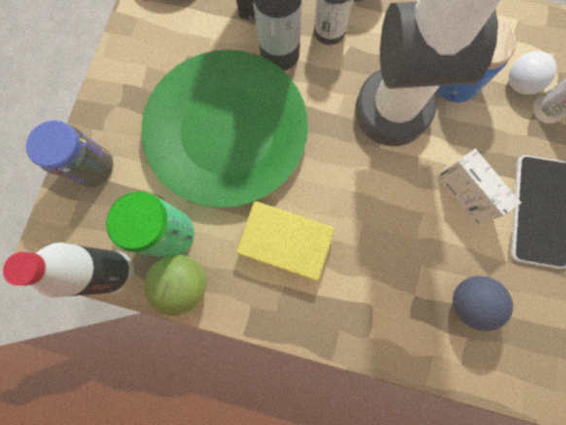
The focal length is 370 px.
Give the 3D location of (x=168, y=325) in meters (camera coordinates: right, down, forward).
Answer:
(-0.304, 0.300, 0.987)

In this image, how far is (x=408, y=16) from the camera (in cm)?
34.2

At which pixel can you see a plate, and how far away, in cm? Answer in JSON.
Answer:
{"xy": [224, 128], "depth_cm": 53.4}

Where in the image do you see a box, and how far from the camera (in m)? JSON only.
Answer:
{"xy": [478, 188], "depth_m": 0.452}

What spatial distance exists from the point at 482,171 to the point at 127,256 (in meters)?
0.47

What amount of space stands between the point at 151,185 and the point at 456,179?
0.42 meters

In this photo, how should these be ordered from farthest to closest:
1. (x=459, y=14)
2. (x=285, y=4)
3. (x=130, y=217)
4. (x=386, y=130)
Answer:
1. (x=386, y=130)
2. (x=285, y=4)
3. (x=130, y=217)
4. (x=459, y=14)

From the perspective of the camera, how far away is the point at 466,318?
0.44 meters

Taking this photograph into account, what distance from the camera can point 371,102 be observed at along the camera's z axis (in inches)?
19.86

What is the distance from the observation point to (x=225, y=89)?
545mm

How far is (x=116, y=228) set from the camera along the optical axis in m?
0.39

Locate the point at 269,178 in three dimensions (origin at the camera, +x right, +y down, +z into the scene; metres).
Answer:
(-0.018, -0.047, 0.508)

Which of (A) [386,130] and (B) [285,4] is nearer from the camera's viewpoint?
(B) [285,4]

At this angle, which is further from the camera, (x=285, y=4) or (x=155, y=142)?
(x=155, y=142)

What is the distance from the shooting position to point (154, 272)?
1.449ft

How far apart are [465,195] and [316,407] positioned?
44.2 cm

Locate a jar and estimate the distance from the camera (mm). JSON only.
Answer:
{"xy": [69, 154], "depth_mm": 434}

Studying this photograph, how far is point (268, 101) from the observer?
21.19 inches

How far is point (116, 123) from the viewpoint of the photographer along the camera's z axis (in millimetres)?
543

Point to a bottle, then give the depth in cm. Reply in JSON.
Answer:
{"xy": [70, 270], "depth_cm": 36.9}

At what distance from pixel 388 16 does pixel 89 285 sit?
0.42 metres
